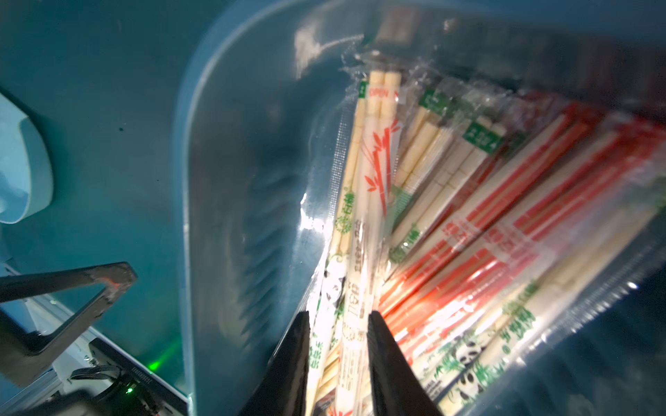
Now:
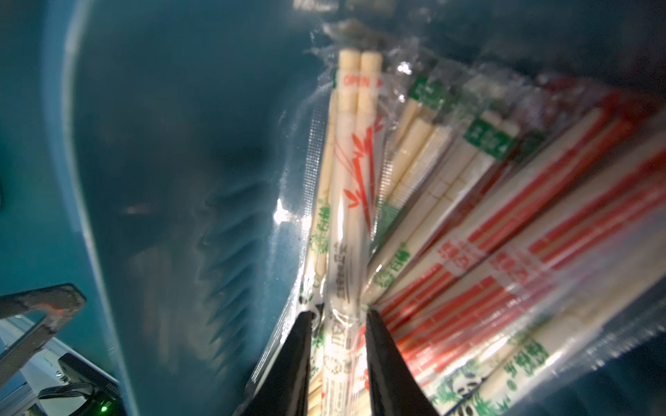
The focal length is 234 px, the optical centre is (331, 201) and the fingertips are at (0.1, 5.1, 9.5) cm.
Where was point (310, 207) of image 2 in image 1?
[336, 195]
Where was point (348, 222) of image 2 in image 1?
[368, 203]
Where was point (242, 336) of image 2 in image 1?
[267, 315]
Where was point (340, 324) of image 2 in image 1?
[356, 296]
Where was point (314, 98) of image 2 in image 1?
[342, 105]
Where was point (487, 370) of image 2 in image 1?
[485, 339]
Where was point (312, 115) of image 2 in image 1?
[340, 119]
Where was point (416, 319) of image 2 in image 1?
[424, 289]
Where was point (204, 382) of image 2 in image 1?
[232, 357]
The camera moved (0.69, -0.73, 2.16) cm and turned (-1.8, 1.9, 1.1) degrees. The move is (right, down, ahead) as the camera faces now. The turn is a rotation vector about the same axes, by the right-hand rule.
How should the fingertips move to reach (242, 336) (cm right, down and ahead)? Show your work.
Same point in image 1: (267, 315)
Lens distortion: small
Corrected for the turn = (267, 315) rotated by (1.8, -1.9, -1.1) degrees = (262, 308)
Shift in y = 308 - 336 = -28 px
Pixels from centre = 308 - 201 = 107 px
Depth = (focal length * move down - pixels from centre * move ahead) / shift = (234 * (-0.73) - 107 * 2.16) / (-28) = (-170.82 - 231.12) / (-28) = -401.94 / (-28) = 14.4 cm
Right of the camera ~ -5.5 cm
Down from the camera ~ 7.8 cm
Offset = (right, down, depth) - fingertips = (-5.5, 7.8, 14.4) - (0.1, 5.1, 9.5) = (-5.6, 2.7, 4.9) cm
Between the fingers? no
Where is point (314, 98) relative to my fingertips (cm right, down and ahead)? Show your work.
Same point in image 1: (342, 105)
Lens distortion: small
Corrected for the turn = (342, 105) rotated by (1.8, -1.9, -1.1) degrees = (332, 96)
Shift in x = 332 - 314 = 18 px
Pixels from centre = 332 - 331 = 1 px
Depth = (focal length * move right - pixels from centre * move ahead) / shift = (234 * 0.69 - 1 * 2.16) / 18 = (161.46 - 2.16) / 18 = 159.3 / 18 = 8.9 cm
Right of the camera ~ -0.7 cm
Down from the camera ~ -3.6 cm
Offset = (right, down, depth) - fingertips = (-0.7, -3.6, 8.9) - (0.1, 5.1, 9.5) = (-0.8, -8.7, -0.6) cm
Between the fingers? no
